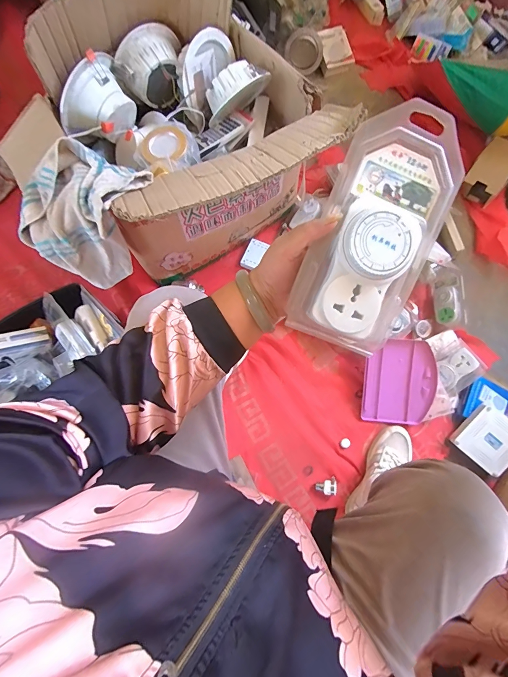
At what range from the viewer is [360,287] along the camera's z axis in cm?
29.4

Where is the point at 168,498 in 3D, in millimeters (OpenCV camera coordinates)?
(-66, 124, 264)

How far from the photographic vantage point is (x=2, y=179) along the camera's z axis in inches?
39.46

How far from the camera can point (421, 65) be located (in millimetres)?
1096

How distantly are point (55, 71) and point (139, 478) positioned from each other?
29.56 inches

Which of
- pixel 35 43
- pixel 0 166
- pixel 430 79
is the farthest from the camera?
pixel 430 79

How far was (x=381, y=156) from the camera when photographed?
28.6cm

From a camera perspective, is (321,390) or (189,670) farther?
(321,390)

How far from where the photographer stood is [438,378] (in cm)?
79.5

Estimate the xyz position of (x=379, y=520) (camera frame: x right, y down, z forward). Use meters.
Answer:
(0.148, 0.213, 0.391)

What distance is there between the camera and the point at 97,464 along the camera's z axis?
28.2 centimetres

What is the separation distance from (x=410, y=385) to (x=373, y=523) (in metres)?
0.492

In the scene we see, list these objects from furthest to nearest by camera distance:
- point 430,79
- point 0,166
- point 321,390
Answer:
point 430,79
point 0,166
point 321,390

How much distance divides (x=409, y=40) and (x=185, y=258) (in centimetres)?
124.6

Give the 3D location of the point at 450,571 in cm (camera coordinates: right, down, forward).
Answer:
(20.0, 23.6, 33.6)

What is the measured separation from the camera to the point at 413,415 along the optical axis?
81.1cm

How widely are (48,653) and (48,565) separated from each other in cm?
4.2

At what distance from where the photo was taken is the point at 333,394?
844 mm

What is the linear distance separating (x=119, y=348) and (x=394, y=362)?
2.210 feet

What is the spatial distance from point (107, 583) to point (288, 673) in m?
0.116

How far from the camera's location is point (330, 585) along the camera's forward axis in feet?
0.917

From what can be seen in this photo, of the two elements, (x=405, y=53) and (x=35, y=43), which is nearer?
(x=35, y=43)
